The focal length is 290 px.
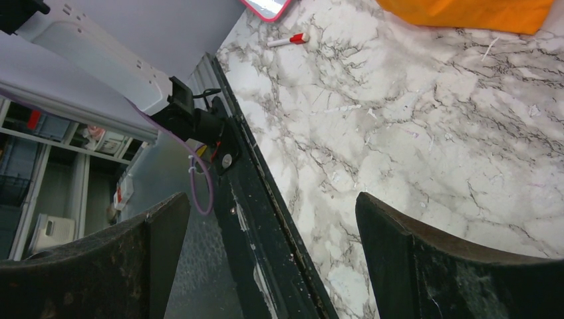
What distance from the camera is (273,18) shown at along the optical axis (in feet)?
1.79

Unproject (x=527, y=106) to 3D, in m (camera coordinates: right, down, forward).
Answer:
(0.215, -0.049, 0.252)

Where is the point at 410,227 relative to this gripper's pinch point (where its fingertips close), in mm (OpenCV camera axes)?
(47, 3, -55)

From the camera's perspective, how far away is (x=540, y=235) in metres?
0.22

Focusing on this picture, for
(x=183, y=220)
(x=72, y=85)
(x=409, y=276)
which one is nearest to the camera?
(x=409, y=276)

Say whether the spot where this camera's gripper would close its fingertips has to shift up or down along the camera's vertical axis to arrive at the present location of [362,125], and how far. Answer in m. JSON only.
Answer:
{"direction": "up", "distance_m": 0.065}

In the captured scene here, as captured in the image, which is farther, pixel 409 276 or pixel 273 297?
pixel 273 297

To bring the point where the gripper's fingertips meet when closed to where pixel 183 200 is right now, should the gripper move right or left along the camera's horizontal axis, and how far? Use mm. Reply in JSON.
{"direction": "left", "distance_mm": 44}

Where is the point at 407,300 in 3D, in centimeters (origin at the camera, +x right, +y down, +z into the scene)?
(3.8, 4.3, 8.8)

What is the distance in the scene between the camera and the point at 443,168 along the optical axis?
0.941ft

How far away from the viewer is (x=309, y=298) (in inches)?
13.94

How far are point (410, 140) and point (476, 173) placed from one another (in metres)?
0.07

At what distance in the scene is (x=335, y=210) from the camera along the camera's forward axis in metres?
0.36

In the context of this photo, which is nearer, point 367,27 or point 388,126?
point 388,126

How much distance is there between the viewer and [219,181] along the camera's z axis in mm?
560

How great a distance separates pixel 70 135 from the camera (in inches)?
88.55

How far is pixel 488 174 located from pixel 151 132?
838 mm

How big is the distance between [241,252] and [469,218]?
1.072 feet

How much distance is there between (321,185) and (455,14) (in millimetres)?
246

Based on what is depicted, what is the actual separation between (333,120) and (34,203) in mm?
2386

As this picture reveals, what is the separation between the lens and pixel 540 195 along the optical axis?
0.23 metres

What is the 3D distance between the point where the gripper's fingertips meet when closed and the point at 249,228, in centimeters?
33.1

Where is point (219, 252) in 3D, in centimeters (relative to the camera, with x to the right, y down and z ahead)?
(-11.3, 15.9, 50.5)

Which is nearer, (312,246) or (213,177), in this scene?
(312,246)

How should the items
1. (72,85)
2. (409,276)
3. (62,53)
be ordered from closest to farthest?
(409,276)
(62,53)
(72,85)

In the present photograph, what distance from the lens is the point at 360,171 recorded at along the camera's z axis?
35.3 centimetres

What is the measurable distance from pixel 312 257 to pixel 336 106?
208 millimetres
